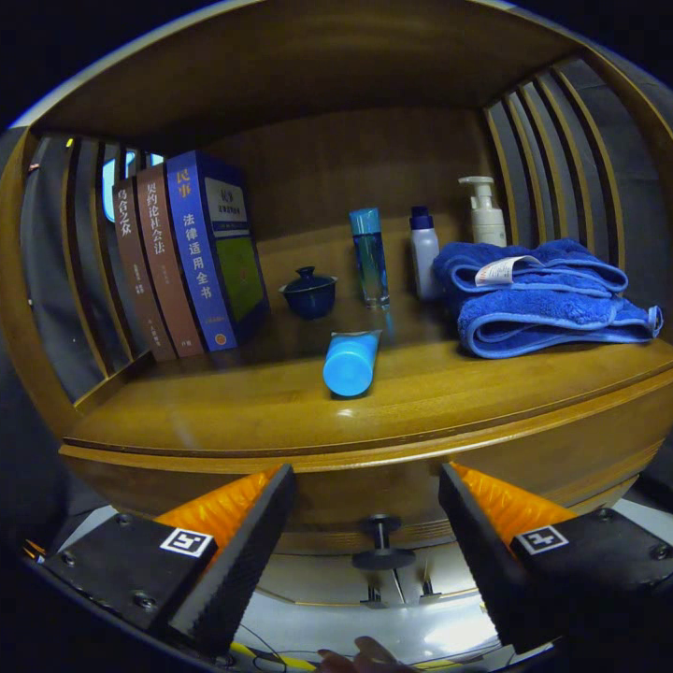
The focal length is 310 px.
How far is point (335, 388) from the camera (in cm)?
18.2
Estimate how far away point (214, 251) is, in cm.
28.4
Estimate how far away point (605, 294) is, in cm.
17.9
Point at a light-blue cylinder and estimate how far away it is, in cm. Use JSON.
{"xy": [349, 363], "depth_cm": 17.9}
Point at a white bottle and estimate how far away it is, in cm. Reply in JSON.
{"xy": [486, 216], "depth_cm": 34.2}
